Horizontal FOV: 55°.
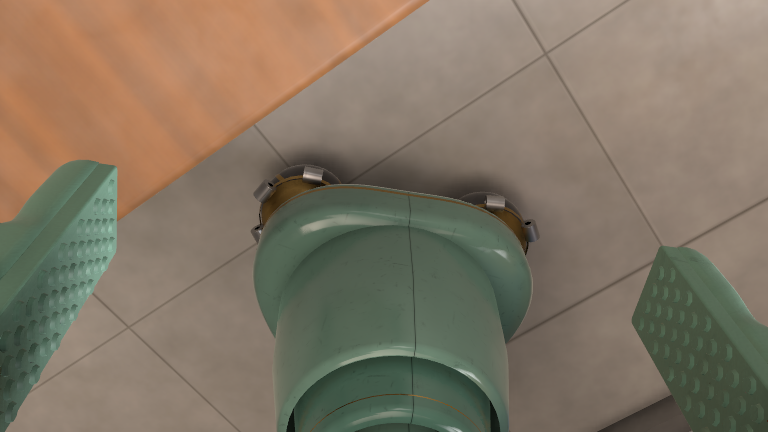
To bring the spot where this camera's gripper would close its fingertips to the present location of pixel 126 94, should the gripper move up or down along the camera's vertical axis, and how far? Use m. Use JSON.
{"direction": "up", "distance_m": 0.090}

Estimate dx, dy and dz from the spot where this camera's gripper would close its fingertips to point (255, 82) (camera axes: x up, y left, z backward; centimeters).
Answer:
(9.7, 8.9, -34.5)

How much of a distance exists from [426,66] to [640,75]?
383mm

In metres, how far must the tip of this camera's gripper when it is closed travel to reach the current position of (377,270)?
0.879

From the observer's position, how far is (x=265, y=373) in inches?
62.73

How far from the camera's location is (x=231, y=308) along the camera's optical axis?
1514 millimetres

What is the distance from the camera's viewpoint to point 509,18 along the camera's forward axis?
1254 millimetres

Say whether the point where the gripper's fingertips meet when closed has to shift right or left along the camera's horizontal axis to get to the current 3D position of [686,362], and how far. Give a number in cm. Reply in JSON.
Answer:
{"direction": "right", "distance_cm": 5.5}

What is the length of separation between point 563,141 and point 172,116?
38.59 inches

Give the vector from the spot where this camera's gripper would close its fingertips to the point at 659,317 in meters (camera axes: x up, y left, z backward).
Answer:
(-0.014, -0.055, 0.003)

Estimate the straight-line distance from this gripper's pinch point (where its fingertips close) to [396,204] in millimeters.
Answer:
1009

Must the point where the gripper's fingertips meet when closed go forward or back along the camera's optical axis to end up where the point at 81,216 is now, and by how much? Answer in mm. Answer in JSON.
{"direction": "back", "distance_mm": 28}

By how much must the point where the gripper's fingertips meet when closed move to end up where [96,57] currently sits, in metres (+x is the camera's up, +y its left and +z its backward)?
(0.112, 0.193, -0.335)

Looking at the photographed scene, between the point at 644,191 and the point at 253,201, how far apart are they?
2.469 feet

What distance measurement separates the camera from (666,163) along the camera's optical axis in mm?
1384

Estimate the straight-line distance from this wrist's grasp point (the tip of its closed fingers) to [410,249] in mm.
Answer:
930

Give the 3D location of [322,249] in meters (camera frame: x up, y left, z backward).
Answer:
(-0.052, 0.096, -1.136)

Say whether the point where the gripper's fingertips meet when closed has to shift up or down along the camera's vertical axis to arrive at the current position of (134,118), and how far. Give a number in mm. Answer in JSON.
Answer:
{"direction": "up", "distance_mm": 74}

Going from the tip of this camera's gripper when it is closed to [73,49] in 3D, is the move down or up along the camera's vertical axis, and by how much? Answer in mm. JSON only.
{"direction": "up", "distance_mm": 117}

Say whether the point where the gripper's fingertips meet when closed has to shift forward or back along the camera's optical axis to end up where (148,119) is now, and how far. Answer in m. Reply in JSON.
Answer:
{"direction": "forward", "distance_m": 0.356}
